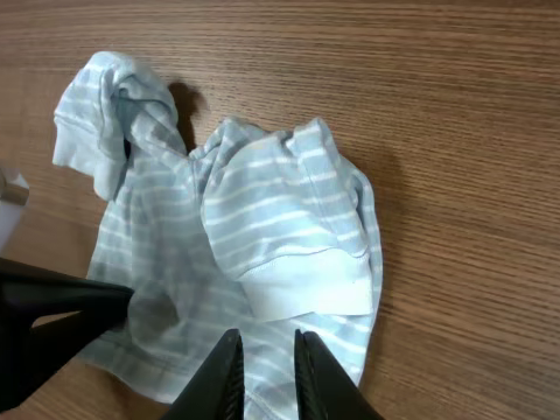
Seen from the camera, the surface at (362, 70) lies at a depth of 19 cm.
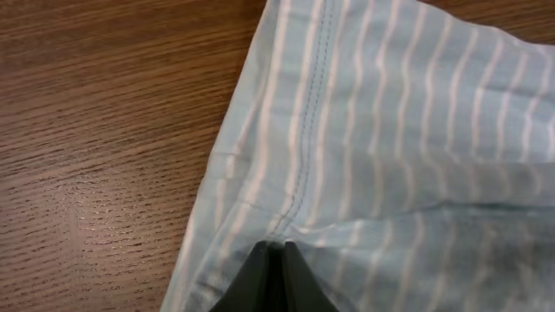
Seen from the camera, the surface at (369, 148) lies at a depth of 11 cm.
